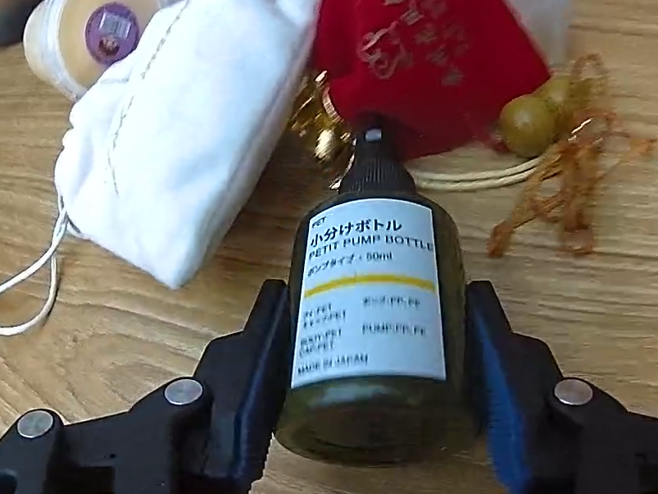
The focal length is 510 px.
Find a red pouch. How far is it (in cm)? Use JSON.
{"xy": [419, 43], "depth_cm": 14.8}
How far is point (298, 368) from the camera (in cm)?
8.5
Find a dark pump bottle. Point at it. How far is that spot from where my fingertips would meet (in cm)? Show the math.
Where the fingertips would meet: at (378, 311), depth ≈ 12.9 cm
Dark pump bottle: at (378, 380), depth ≈ 7.8 cm
Ahead = object depth - fingertip depth = 7.8 - 12.9 = -5.1 cm
Right of the fingertips ≈ 0.0 cm
Down from the fingertips ≈ -0.3 cm
Straight-line distance = √(ahead² + right² + down²) = √((-5.1)² + 0.0² + (-0.3)²) = 5.1 cm
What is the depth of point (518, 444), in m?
0.066
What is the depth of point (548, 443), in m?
0.066
